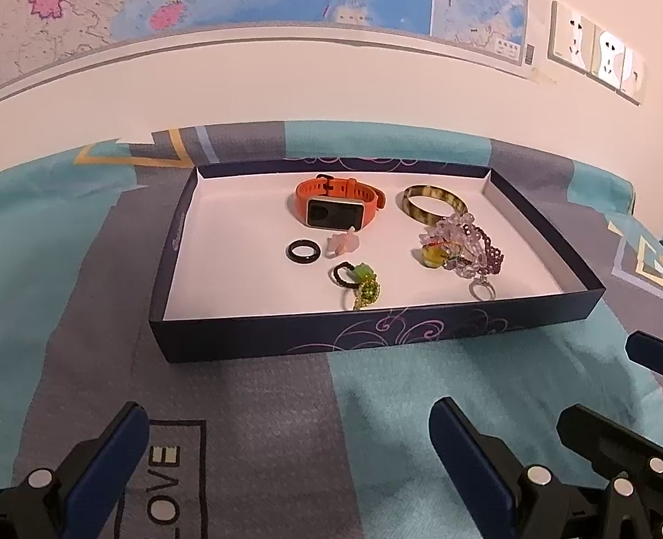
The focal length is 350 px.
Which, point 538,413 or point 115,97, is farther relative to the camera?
point 115,97

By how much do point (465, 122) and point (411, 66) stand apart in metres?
0.099

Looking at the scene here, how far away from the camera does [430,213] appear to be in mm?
279

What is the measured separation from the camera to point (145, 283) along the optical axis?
0.207 metres

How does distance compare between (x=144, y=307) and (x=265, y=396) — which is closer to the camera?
(x=265, y=396)

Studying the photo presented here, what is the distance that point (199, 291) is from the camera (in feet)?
0.661

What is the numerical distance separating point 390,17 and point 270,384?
0.368 metres

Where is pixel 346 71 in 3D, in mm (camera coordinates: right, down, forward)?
(22, -213, 334)

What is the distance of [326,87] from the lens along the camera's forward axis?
1.125 feet

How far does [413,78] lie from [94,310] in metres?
0.382

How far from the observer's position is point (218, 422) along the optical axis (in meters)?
0.142

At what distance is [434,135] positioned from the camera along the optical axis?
379 mm

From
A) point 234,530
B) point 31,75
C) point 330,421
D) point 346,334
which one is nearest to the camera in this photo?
point 234,530

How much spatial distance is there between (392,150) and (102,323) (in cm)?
32.8

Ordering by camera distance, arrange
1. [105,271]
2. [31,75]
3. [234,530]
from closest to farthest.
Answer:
[234,530]
[105,271]
[31,75]

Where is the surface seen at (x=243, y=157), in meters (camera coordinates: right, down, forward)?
(-0.091, -0.121, 0.351)

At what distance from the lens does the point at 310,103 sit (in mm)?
350

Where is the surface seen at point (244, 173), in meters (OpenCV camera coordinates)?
(-0.075, -0.086, 0.295)

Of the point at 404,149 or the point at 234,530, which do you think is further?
the point at 404,149

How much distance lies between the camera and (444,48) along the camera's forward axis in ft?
1.075

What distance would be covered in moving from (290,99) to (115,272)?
0.252 metres

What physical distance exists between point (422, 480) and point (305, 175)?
0.257m

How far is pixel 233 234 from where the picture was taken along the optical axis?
25.1 centimetres
